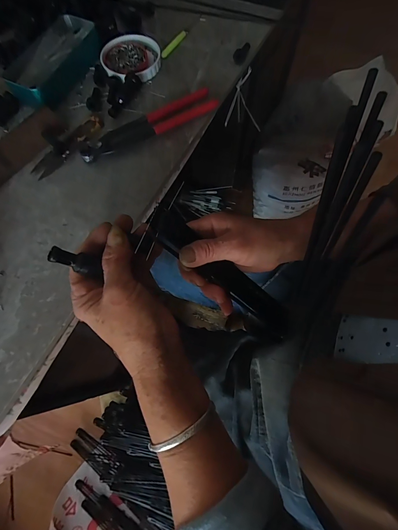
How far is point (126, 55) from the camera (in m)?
0.419
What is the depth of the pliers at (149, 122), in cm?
37.1
